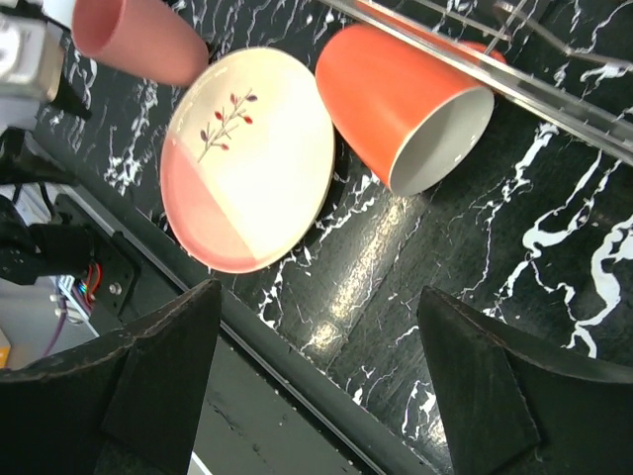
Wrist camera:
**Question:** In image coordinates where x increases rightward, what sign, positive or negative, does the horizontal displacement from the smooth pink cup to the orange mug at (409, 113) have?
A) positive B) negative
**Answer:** A) positive

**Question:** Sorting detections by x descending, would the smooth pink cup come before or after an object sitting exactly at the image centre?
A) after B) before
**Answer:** A) after

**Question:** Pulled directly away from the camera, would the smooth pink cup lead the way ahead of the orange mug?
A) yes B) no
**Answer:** A) yes

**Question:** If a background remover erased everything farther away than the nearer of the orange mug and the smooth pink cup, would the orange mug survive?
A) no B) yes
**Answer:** B) yes

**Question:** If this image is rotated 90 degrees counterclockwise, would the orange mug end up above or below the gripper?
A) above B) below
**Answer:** A) above

